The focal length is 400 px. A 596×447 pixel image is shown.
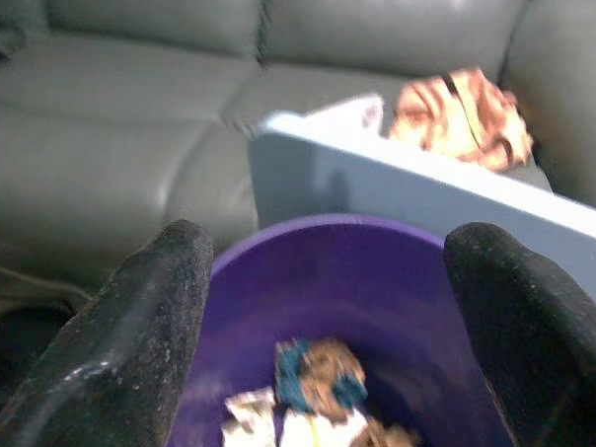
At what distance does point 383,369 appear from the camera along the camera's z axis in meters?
0.46

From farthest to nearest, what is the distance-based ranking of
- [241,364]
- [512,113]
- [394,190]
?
[512,113] → [241,364] → [394,190]

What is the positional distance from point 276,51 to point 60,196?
1.751 feet

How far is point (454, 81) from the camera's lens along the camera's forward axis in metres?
0.76

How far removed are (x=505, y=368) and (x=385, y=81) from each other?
83.9 centimetres

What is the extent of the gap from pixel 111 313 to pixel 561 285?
7.3cm

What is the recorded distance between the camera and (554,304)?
0.06 m

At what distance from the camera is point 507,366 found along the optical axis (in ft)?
0.24

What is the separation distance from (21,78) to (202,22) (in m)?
0.39

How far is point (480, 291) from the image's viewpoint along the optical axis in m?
0.09

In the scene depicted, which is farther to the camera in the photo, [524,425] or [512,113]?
[512,113]

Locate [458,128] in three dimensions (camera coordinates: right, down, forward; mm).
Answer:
(269, -159, 667)

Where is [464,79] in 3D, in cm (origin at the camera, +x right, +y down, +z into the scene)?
(31.9, -27.7, 76.0)

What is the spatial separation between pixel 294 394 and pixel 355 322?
0.12m

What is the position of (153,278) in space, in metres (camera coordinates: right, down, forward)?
(-0.025, 0.009, 0.070)

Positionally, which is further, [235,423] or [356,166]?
[235,423]

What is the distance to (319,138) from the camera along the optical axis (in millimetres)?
341

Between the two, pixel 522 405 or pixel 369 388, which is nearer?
pixel 522 405

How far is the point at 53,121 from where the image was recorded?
2.472 ft

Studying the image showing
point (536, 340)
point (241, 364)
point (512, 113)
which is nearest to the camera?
point (536, 340)

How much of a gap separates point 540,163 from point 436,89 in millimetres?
227

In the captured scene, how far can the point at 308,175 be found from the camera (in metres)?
0.37

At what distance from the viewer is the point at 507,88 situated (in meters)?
0.79
